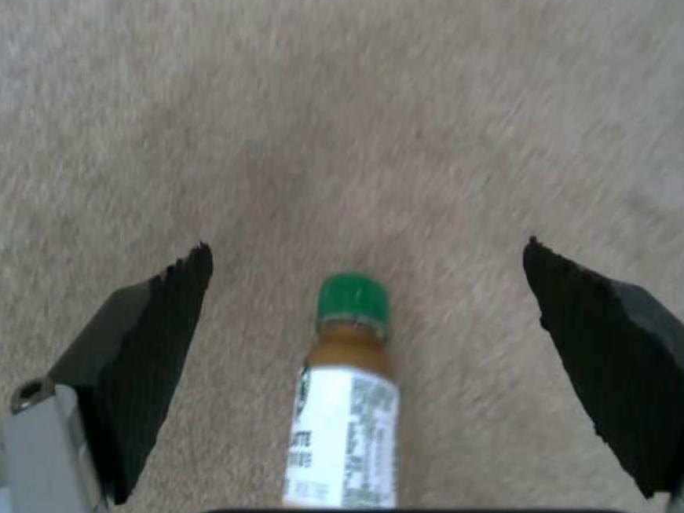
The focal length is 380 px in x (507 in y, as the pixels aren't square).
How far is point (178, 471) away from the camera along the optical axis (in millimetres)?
201

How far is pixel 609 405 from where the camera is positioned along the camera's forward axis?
0.289 ft

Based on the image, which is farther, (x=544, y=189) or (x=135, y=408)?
(x=544, y=189)

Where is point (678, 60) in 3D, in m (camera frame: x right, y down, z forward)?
(0.254, -0.111, 0.291)

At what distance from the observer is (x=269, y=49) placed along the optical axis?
304mm

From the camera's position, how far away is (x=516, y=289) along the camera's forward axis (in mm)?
232

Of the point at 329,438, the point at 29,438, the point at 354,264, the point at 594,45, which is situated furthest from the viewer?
the point at 594,45

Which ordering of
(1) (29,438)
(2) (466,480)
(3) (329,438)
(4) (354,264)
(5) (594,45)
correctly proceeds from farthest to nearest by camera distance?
1. (5) (594,45)
2. (4) (354,264)
3. (2) (466,480)
4. (3) (329,438)
5. (1) (29,438)

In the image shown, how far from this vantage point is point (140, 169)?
268mm

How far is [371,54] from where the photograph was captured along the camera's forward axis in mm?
299

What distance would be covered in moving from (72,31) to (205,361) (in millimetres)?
255

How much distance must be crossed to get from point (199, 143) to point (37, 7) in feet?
0.641

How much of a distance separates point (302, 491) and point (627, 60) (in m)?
0.327

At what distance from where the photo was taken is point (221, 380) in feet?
0.712

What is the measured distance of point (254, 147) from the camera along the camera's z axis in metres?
0.272

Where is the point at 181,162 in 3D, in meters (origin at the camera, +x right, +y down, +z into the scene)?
(-0.113, -0.050, 0.269)

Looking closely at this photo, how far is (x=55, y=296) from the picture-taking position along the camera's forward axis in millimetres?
237

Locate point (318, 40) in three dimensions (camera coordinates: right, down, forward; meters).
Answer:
(-0.019, -0.130, 0.306)

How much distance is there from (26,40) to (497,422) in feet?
1.356

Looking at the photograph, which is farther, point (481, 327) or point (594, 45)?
point (594, 45)

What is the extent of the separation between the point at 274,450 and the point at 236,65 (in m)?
0.217

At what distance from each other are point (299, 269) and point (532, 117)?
18.5 cm

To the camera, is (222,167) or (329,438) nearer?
(329,438)
